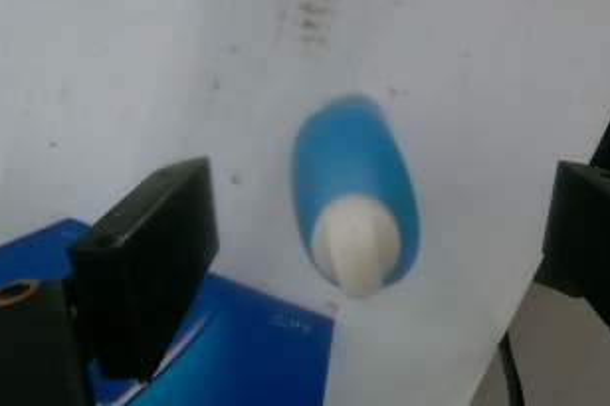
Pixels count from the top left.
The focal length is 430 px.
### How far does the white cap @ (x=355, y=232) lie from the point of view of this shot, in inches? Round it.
6 inches

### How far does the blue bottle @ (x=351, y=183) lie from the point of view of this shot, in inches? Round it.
7 inches

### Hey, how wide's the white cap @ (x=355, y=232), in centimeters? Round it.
3 centimeters

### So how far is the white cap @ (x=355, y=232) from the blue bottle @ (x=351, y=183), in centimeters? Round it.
3 centimeters

